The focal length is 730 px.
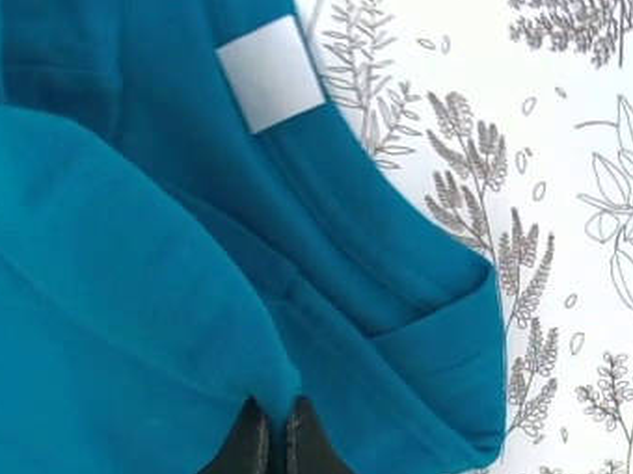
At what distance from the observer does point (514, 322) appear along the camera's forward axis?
222mm

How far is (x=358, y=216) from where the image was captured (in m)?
0.212

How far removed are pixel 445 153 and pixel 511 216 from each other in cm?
2.7

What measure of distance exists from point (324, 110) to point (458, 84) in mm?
40

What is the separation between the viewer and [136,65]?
21.0cm

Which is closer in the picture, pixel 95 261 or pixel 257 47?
pixel 95 261

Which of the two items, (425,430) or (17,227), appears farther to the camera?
(425,430)

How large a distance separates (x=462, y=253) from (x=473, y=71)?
5.2 centimetres

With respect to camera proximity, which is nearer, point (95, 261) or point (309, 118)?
point (95, 261)

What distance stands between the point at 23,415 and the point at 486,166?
14.9cm

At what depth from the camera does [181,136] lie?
21.1cm

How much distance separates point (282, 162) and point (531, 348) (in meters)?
0.094

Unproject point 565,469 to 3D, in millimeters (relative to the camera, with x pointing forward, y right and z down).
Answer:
(226, 78, 73)

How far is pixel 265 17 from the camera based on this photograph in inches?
8.36

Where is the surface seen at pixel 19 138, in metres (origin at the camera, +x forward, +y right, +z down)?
(0.143, -0.058, -0.019)

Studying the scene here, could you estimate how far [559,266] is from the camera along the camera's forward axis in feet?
0.726

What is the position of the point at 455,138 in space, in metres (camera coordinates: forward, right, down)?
(0.219, 0.040, -0.028)

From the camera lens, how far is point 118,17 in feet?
0.687

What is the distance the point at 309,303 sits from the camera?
0.210 meters

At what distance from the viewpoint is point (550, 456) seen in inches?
8.87

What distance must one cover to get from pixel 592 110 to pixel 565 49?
0.019 metres
